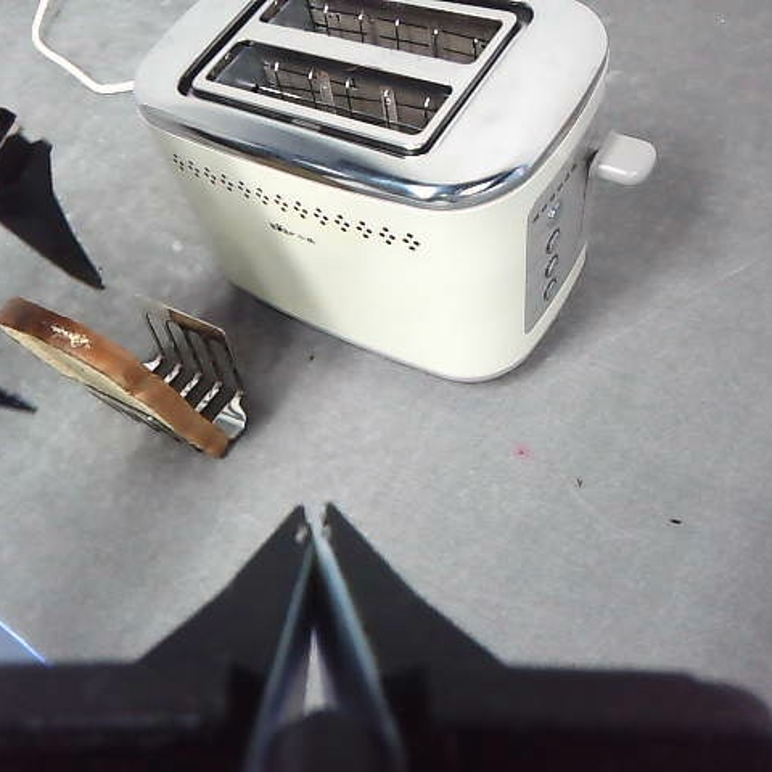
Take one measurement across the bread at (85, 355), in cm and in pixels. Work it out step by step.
Real size ≈ 15.7 cm
Edges: (0, 308), (226, 434)
Apparent size = √((226 − 0)² + (434 − 308)²) = 259 px
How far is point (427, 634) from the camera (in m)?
0.086
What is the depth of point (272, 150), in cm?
36.2
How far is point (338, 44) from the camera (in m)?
0.387
